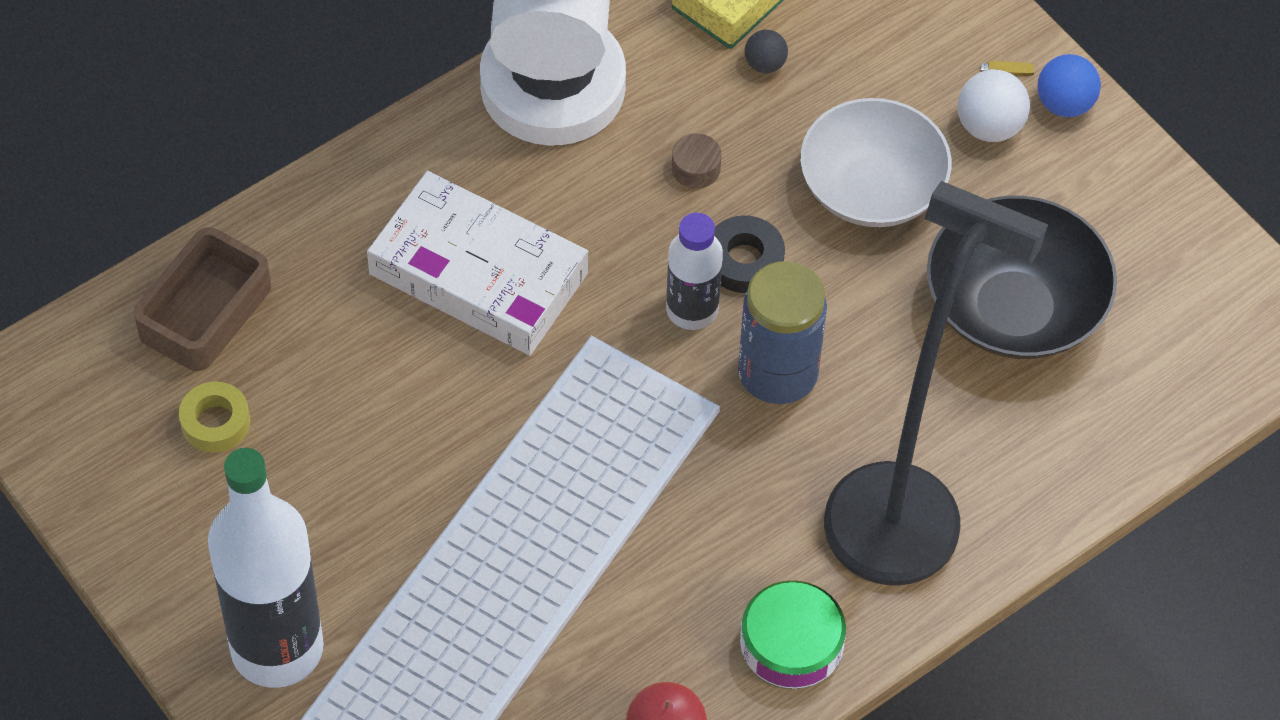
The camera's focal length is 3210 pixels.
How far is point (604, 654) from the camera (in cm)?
262.6
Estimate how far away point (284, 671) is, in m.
2.583
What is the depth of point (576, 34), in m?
2.758
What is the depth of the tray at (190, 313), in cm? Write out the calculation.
Actual size ≈ 12.1 cm
Edges: (159, 352), (246, 245)
Size in the image = √((246 − 159)² + (352 − 245)²) = 138 px
Distance from the camera = focal length × actual size ÷ size in the image = 3210 × 12.1 ÷ 138 = 281.5 cm
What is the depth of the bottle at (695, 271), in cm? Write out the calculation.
Actual size ≈ 4.5 cm
Edges: (668, 270), (721, 272)
Size in the image = √((721 − 668)² + (272 − 270)²) = 53 px
Distance from the camera = focal length × actual size ÷ size in the image = 3210 × 4.5 ÷ 53 = 272.5 cm
